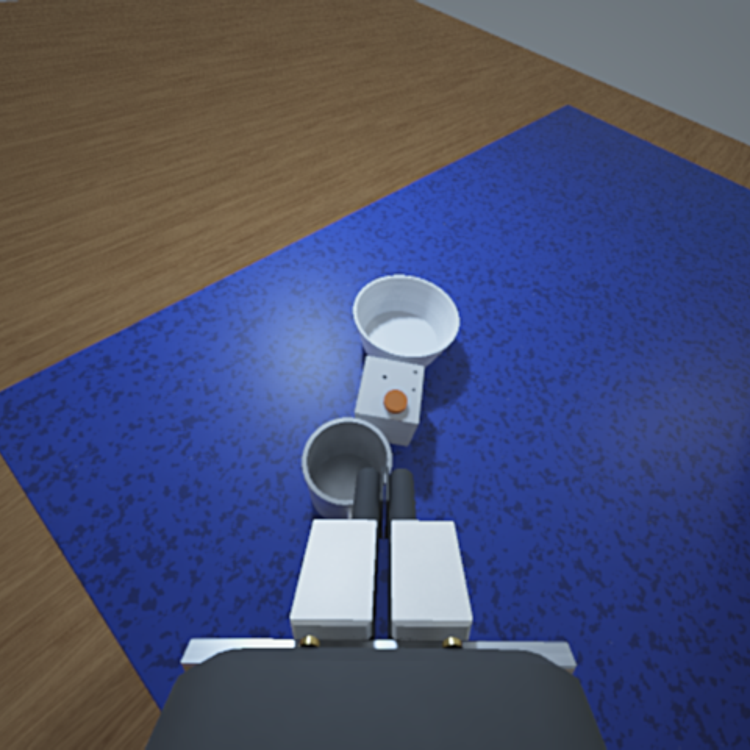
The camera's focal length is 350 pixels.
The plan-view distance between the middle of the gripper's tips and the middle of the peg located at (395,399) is 4.9 in.
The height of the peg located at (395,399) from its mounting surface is 0.3 in.
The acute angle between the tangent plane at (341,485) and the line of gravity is 90 deg.
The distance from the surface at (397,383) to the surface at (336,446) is 3.5 in.
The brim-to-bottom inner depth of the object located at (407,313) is 2.0 in.
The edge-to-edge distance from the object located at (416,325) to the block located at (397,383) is 0.6 in.
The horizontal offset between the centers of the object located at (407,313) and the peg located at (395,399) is 5.1 in.
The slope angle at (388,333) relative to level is 0 deg.
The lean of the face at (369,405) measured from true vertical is 89 deg.
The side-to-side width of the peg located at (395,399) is 1.0 in.
